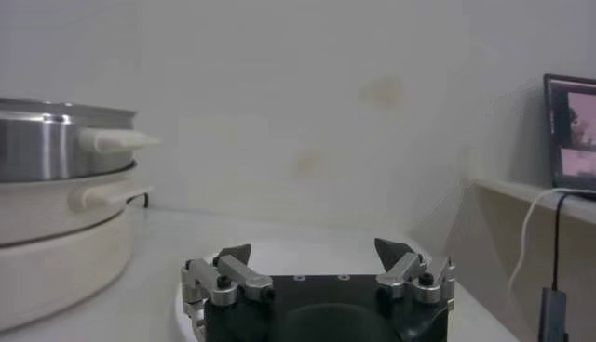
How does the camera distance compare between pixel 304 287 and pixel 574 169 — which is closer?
pixel 304 287

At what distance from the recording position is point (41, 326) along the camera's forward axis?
30.9 cm

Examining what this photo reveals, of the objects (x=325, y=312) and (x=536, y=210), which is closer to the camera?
(x=325, y=312)

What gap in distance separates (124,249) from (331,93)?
49.5 cm

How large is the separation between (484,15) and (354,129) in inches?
14.72

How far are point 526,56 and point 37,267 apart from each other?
3.015 ft

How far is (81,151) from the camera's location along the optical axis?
30.9 cm

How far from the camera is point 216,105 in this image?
68.4 cm

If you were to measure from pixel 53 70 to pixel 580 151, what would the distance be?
1148 millimetres

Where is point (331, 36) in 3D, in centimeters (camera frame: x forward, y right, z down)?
(66.3, 6.6, -30.4)

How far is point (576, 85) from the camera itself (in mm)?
658

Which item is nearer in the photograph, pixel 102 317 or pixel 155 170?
pixel 102 317

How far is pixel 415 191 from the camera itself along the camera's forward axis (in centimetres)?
71.2

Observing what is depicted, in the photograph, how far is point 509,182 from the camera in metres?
0.687

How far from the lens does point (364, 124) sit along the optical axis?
0.689 metres

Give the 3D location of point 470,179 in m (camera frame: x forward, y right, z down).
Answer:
(0.709, 0.396, 0.007)

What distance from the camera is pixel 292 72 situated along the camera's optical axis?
672 mm

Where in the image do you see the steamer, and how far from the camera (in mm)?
(55, 139), 286 mm
